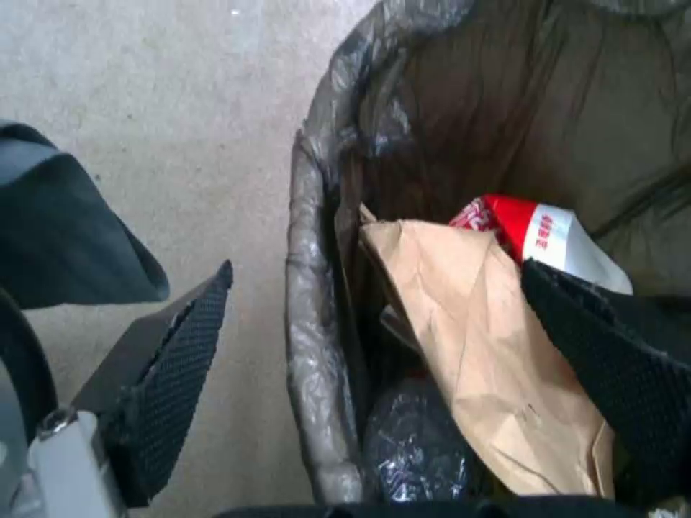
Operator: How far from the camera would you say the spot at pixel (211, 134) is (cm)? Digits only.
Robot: 47.1
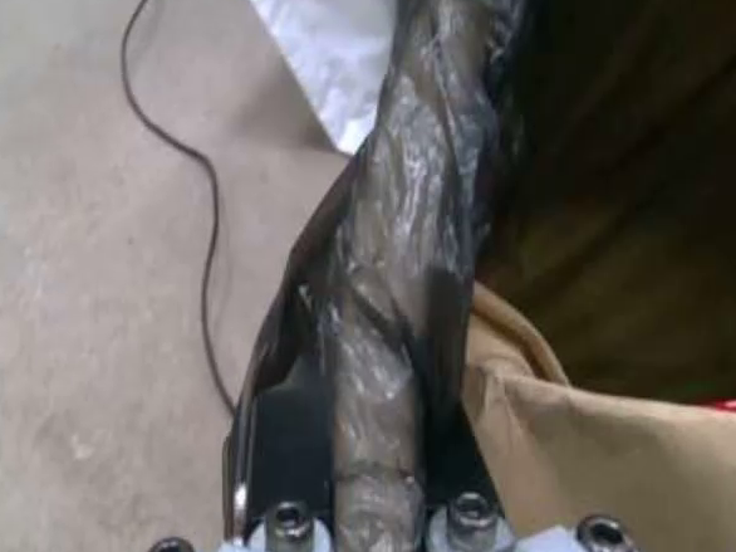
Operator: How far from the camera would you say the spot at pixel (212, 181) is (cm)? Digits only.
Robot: 88.2
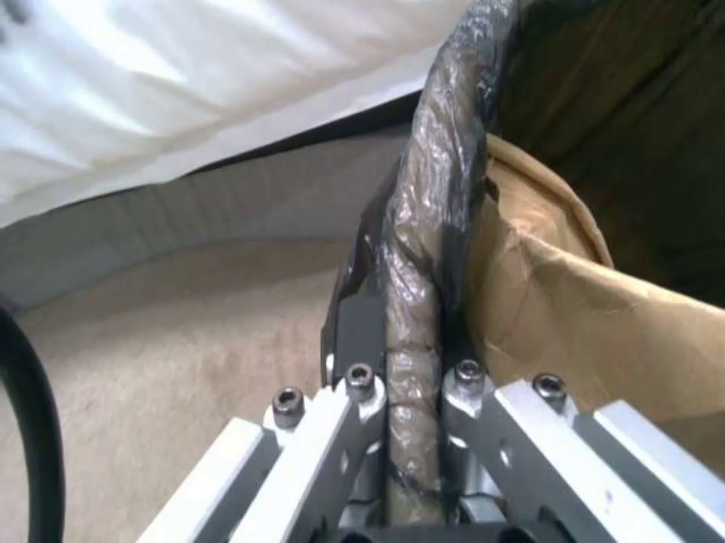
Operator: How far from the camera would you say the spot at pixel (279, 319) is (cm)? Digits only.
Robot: 67.7
